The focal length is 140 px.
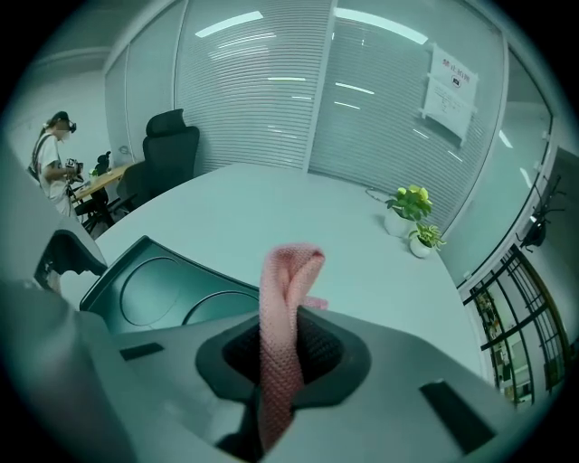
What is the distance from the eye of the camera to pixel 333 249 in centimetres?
26.9

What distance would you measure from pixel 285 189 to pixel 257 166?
35.9 cm

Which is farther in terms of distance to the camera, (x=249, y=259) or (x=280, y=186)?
(x=280, y=186)

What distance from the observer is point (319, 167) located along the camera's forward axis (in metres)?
0.71

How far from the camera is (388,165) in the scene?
0.58m

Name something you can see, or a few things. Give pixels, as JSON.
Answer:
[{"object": "cloth", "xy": [285, 308]}]

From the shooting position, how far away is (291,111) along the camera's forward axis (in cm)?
55.3

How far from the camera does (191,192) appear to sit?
402 mm

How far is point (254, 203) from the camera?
1.233ft

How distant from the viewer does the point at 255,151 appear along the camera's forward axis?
2.364ft

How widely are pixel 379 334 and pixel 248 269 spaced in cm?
19.0

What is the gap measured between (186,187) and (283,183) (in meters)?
0.38

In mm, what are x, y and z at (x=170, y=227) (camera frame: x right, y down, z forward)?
(-272, -18, 254)

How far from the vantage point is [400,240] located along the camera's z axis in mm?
330

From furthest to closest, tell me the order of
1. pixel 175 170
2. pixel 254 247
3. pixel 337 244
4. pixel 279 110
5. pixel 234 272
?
pixel 175 170 > pixel 279 110 > pixel 337 244 > pixel 254 247 > pixel 234 272

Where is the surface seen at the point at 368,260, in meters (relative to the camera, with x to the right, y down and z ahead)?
(0.162, 0.053, 0.255)

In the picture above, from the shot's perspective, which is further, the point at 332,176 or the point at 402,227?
the point at 332,176

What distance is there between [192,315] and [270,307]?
7.7 cm
